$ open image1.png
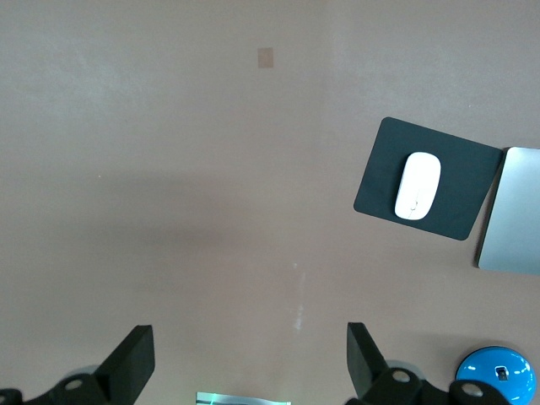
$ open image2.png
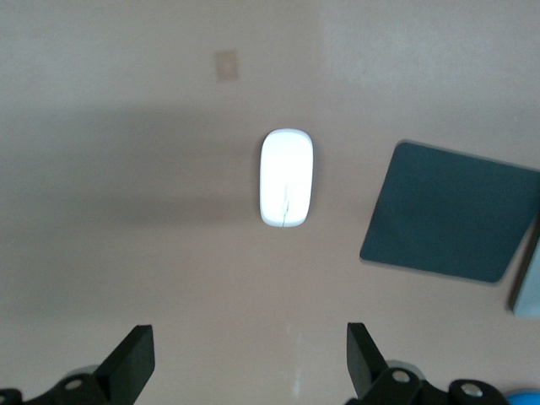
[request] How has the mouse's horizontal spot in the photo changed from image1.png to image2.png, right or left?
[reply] Left.
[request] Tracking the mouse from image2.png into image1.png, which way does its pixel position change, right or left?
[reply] Right.
